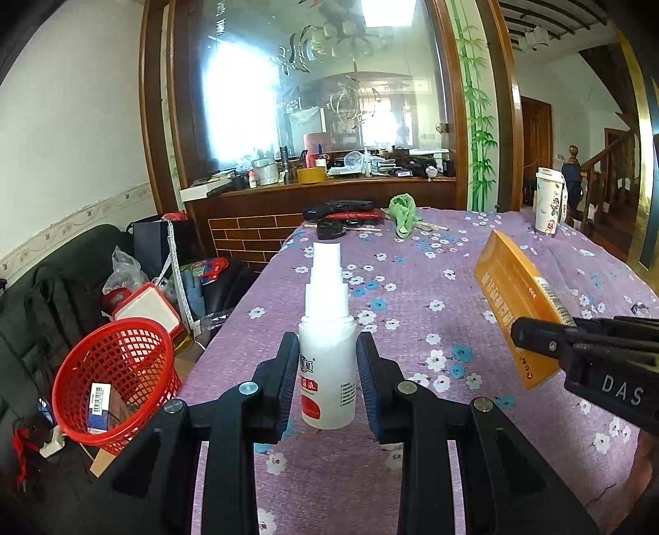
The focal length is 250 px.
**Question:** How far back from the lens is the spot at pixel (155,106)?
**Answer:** The camera sees the spot at pixel (155,106) at a depth of 36.8 inches.

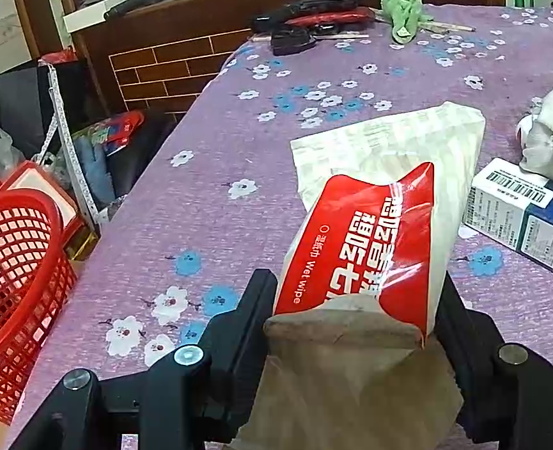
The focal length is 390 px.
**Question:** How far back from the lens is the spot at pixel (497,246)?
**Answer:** The camera sees the spot at pixel (497,246) at a depth of 8.1 inches.

